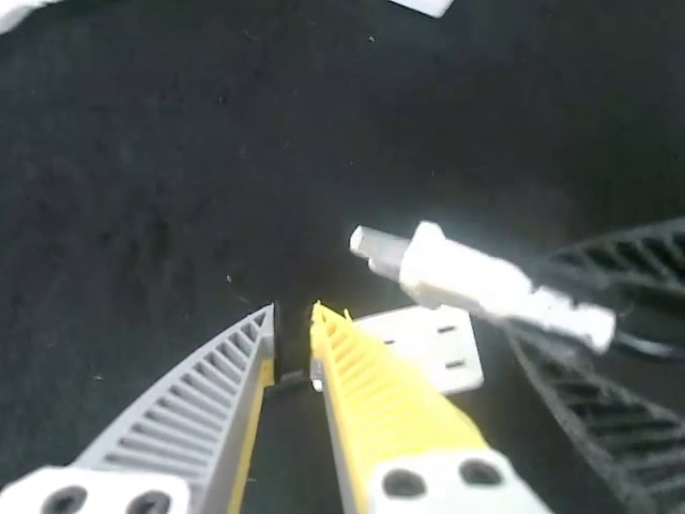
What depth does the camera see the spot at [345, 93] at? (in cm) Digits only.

20.5

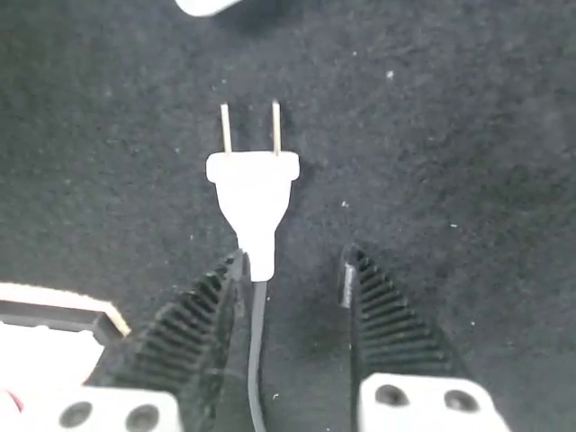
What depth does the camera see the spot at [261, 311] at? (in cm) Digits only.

13.7

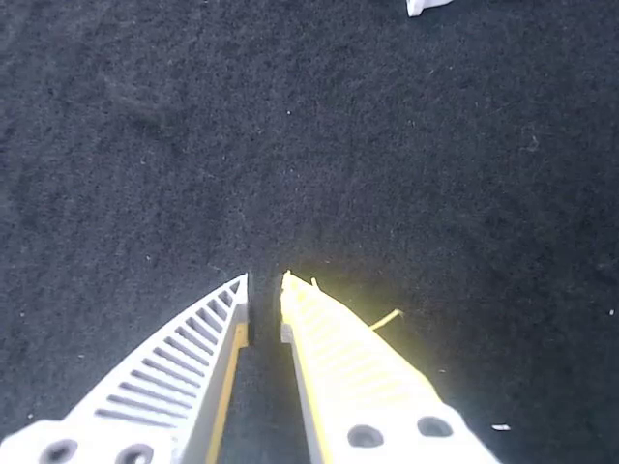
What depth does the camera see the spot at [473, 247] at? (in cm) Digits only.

13.7

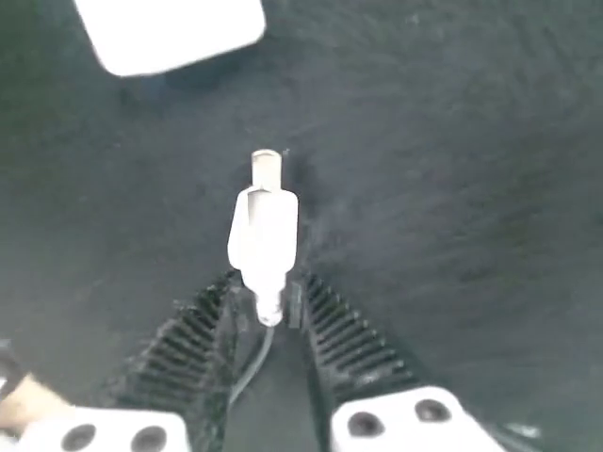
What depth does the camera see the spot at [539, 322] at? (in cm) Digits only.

13.9

